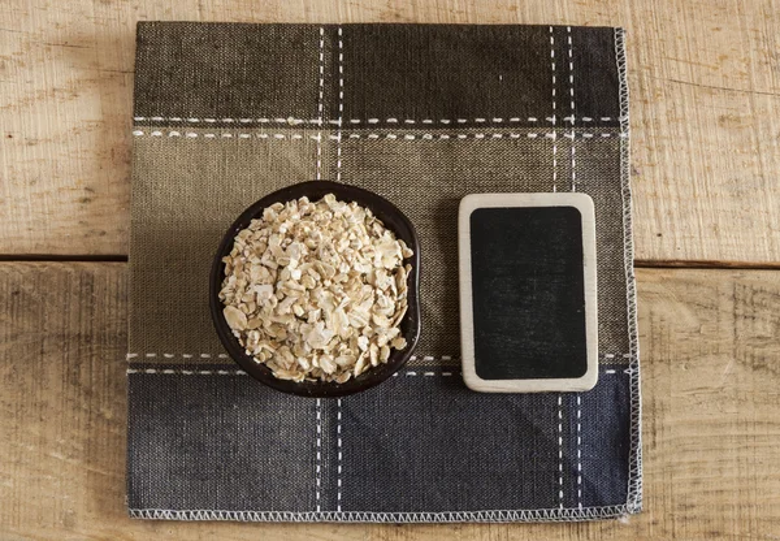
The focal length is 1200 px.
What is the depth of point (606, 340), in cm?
52.4
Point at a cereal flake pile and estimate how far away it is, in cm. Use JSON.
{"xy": [316, 290], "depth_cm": 46.7}
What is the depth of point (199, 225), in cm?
52.2
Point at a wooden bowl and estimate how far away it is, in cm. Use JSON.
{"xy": [407, 321], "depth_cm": 48.7}
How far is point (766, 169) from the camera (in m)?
0.538
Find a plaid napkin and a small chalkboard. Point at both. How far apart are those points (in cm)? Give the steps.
Plaid napkin: at (424, 167), depth ≈ 52.6 cm
Small chalkboard: at (529, 293), depth ≈ 51.8 cm
Offset across the image ≈ 7.1 cm
Depth offset = 52.6 − 51.8 = 0.8 cm
Straight-line distance = √(offset across the image² + depth offset²) = √(7.1² + 0.8²) = 7.1 cm
